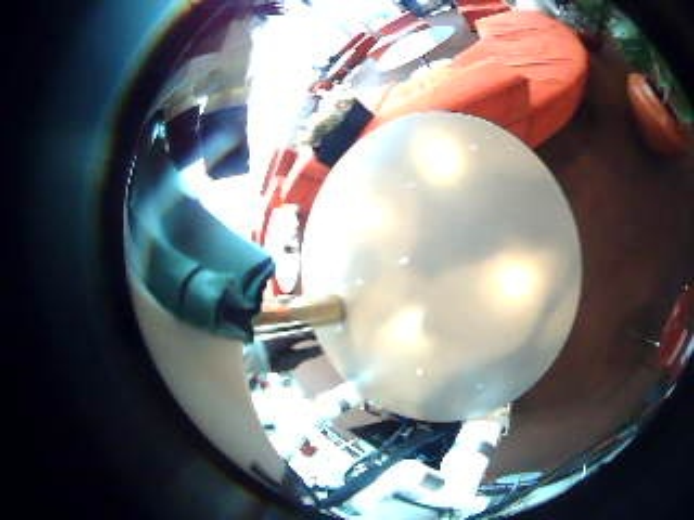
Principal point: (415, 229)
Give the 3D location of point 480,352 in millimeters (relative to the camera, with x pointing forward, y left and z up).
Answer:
(245, -119, -229)

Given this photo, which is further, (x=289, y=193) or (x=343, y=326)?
(x=289, y=193)

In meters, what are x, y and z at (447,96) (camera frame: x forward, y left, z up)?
(0.527, -0.124, 0.528)

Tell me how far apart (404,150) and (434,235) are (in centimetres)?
24.3

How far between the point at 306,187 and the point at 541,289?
1855mm

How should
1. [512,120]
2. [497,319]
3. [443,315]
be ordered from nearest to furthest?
[497,319] → [443,315] → [512,120]

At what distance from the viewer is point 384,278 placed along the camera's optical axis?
1.252 ft

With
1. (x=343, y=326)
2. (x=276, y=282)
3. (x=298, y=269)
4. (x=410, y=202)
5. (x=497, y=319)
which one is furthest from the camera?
(x=276, y=282)

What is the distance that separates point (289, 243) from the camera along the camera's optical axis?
1.487 m

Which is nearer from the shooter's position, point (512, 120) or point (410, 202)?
point (410, 202)

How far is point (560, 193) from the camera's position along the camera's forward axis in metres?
0.217

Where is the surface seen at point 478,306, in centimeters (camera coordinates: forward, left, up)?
(26.5, -11.1, -13.9)

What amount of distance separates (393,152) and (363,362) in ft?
2.043

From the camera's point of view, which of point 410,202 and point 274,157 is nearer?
point 410,202

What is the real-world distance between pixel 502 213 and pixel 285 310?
526mm

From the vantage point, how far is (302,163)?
1.236m

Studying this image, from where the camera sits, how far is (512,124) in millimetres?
626

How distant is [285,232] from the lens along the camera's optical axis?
5.485ft

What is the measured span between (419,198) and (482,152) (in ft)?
0.545

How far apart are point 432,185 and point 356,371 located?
0.602 meters

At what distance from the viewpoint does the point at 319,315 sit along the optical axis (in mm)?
374

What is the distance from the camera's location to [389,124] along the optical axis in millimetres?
457

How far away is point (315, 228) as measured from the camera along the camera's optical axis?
602 millimetres
